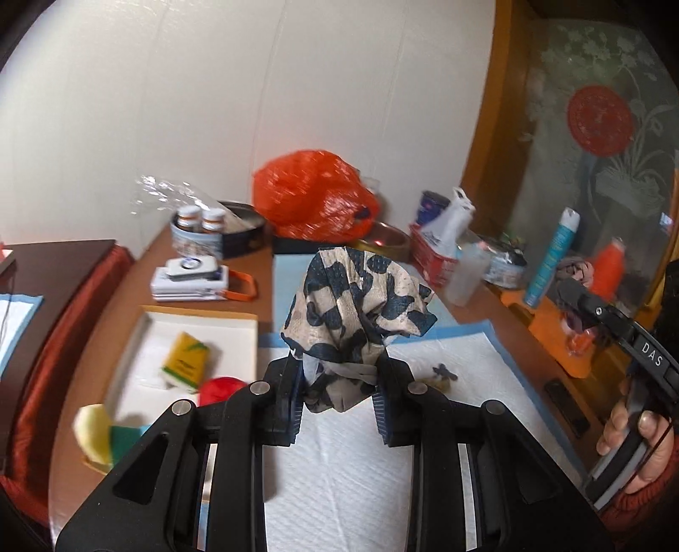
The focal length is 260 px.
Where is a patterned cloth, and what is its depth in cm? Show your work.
Position in the image: (361, 305)
Opposite edges: (304, 369), (396, 263)
Size in the image = √((396 - 304)² + (369 - 263)²) = 140 px
Real size ≈ 5.2 cm
Distance = focal length × real size / size in the image = 260 × 5.2 / 140 = 9.7 cm
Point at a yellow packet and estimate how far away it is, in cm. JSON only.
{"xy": [186, 364], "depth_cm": 28.5}
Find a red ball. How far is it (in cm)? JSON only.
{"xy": [220, 388], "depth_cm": 25.9}
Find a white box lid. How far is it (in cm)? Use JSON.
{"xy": [140, 339], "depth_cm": 32.6}
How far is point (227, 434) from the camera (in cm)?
5.5
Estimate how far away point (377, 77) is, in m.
0.649
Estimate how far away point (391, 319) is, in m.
0.095
